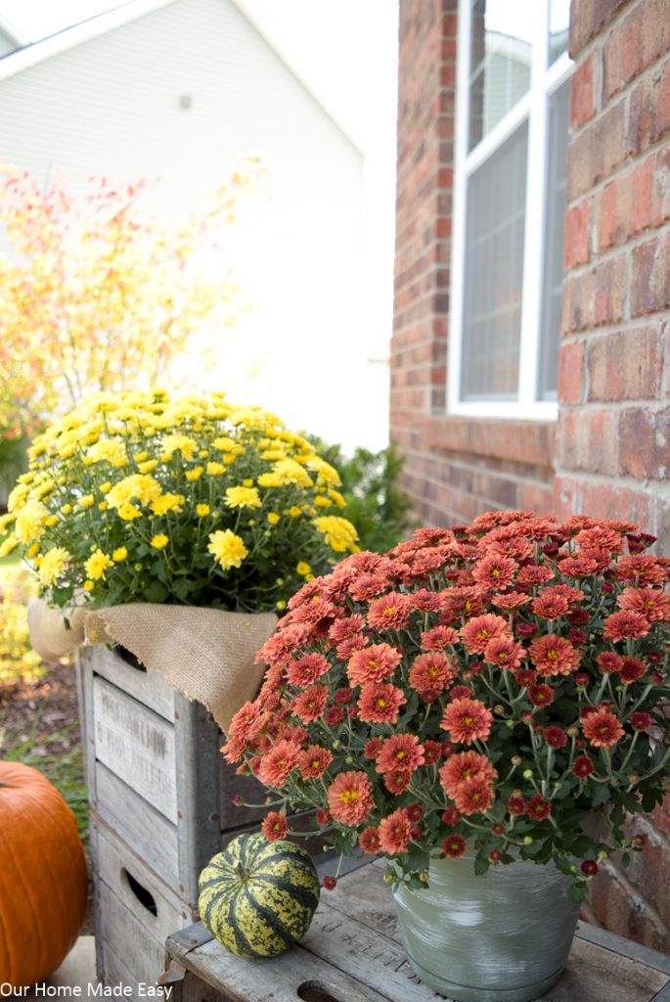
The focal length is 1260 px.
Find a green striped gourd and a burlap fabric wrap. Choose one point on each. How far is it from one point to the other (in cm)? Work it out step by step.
Green striped gourd: at (258, 894), depth: about 139.3 cm
Burlap fabric wrap: at (168, 646), depth: about 163.4 cm
Gap in the image plane: about 28.0 cm
Depth gap = 163.4 - 139.3 = 24.1 cm
Straight-line distance = sqrt(gap in the image plane^2 + depth gap^2) = sqrt(28.0^2 + 24.1^2) = 36.9 cm
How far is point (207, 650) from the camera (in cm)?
162.6
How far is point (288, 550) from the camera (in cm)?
182.2
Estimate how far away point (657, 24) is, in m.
1.468
